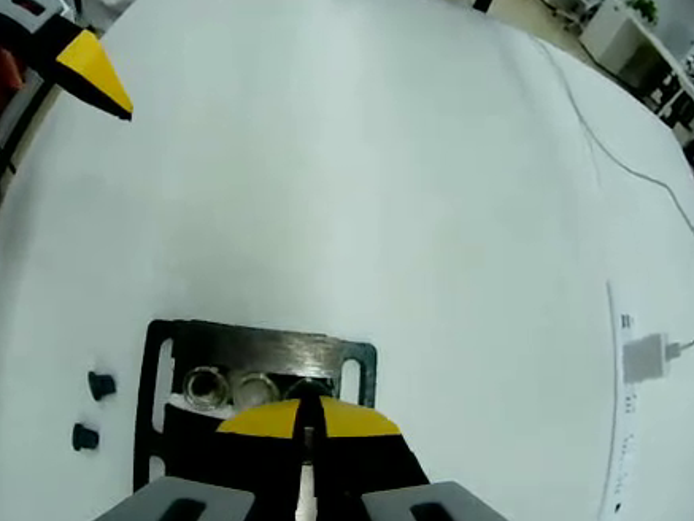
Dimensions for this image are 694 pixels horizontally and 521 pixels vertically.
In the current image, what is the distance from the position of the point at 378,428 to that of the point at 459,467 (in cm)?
14.6

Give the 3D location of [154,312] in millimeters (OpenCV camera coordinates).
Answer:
(-115, 33, 178)

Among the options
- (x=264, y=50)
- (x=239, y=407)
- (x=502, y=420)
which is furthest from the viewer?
(x=264, y=50)

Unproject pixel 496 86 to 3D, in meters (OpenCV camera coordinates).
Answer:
(0.180, -0.195, 0.326)

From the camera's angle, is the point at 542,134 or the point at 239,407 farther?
the point at 542,134

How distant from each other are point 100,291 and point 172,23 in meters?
0.310

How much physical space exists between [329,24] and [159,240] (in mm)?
295

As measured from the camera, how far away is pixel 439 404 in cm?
19.5

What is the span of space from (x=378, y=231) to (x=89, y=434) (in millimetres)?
230

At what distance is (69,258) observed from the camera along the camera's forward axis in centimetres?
17.4

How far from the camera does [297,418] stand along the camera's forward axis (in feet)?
0.311

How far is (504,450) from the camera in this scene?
0.192 m

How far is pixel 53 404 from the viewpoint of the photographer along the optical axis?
0.139 m

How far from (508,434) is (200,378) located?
0.669ft

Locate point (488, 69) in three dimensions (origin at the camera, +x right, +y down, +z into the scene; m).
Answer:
(0.181, -0.226, 0.337)

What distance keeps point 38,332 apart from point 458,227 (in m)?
0.310

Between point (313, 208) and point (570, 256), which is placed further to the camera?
point (570, 256)

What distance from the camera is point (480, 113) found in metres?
0.299

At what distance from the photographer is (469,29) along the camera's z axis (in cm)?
37.2

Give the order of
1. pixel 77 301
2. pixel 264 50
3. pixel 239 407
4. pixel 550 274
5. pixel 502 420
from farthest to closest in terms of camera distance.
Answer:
1. pixel 264 50
2. pixel 550 274
3. pixel 502 420
4. pixel 77 301
5. pixel 239 407

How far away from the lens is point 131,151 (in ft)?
0.689

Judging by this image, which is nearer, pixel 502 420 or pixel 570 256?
pixel 502 420

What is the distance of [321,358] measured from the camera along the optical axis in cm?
15.0
